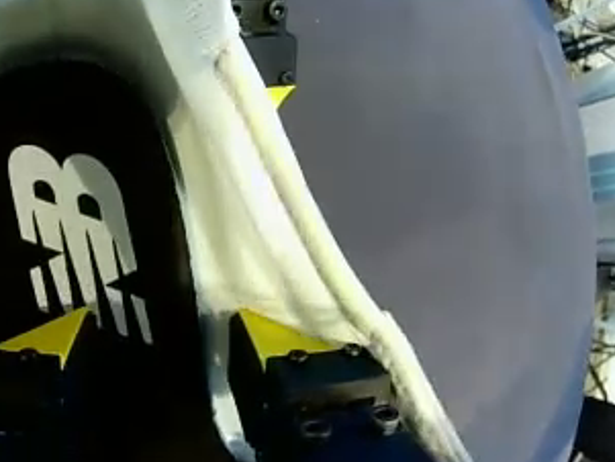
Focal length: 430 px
Point <229, 121> and the black insole located at <78, 201>: which one is nearer to the camera?

Point <229, 121>.

Point <475, 131> and point <376, 197>: which one is nearer to the camera?

Point <376, 197>.

Point <432, 199> and point <346, 321>: which one is nearer to the camera?

Point <346, 321>.

How far away does point <29, 160> sit from the point where this was shot?

Around 8.5 cm.

